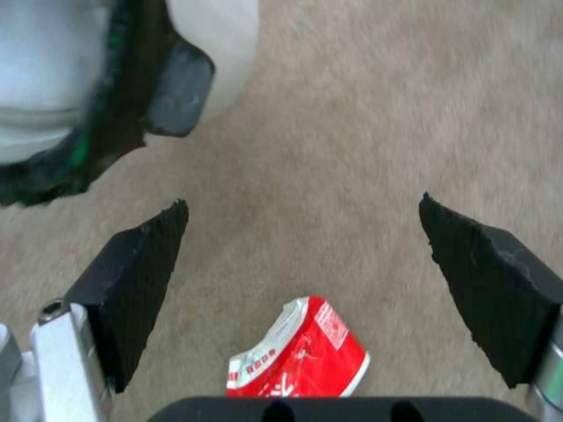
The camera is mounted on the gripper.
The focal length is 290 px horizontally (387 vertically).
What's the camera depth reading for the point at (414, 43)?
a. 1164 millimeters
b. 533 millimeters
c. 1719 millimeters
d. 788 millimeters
b

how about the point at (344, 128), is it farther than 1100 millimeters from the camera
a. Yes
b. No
b

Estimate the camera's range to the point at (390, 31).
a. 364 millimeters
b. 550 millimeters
b

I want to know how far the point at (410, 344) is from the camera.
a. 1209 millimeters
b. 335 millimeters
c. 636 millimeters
b

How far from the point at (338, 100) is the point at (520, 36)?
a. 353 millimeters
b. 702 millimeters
a

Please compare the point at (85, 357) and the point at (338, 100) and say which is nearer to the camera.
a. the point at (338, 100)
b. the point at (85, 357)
b

